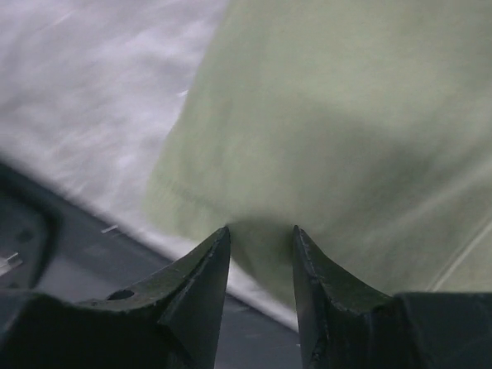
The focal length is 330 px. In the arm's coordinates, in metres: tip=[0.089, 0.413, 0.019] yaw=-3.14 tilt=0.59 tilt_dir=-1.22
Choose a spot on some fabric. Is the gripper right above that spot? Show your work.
Fabric: at (362, 123)
Spot straight below the gripper: (262, 233)
Error right in the image: about 0.041 m
Error up in the image: about 0.052 m
Image right, in the arm's axes = (cos(yaw), sin(yaw)) = (cos(-3.14), sin(-3.14)) = (-1.000, -0.002)
Image up, in the arm's axes = (-sin(yaw), cos(yaw)) = (0.002, -1.000)
Move = error right * image right + error up * image up = 0.041 * (-1.000, -0.002) + 0.052 * (0.002, -1.000) = (-0.041, -0.052) m
New position = tip + move = (0.089, 0.413) + (-0.041, -0.052) = (0.048, 0.361) m
Length of the move = sqrt((-0.041)^2 + (-0.052)^2) = 0.066 m
Lined up (within 0.02 m)? 0.066 >= 0.02, so no
